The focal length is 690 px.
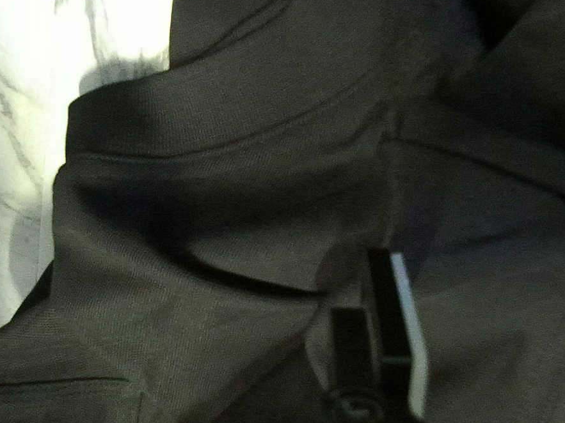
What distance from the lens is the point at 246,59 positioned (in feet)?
0.679

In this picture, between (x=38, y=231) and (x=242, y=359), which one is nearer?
(x=242, y=359)

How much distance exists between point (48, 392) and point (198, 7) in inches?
5.70

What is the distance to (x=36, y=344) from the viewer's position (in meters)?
0.243

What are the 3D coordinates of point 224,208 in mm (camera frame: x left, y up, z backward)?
(18, 1, -214)

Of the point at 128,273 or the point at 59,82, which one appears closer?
the point at 128,273

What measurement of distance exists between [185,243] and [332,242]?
0.049 meters

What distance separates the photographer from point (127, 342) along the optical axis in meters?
0.237

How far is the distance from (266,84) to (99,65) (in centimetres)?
8.5

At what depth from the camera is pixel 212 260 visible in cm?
20.9

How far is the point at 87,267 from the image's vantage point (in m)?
0.226

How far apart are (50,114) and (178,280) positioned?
4.43 inches

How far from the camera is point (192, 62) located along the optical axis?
22.0 cm

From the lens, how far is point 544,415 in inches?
6.98

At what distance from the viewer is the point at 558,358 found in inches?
6.75

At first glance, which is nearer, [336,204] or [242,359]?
[336,204]

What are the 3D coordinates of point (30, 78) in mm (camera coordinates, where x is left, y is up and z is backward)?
(99, 52, -283)

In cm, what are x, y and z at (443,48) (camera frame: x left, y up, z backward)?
(-3.9, 3.9, -17.0)

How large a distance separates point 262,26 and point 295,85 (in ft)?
0.063

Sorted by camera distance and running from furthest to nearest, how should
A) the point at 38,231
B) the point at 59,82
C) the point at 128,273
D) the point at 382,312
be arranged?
the point at 38,231, the point at 59,82, the point at 128,273, the point at 382,312

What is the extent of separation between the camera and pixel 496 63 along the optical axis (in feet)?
0.551

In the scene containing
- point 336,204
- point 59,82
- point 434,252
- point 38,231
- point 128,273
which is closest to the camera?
point 434,252

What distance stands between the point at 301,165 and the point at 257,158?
0.051 feet
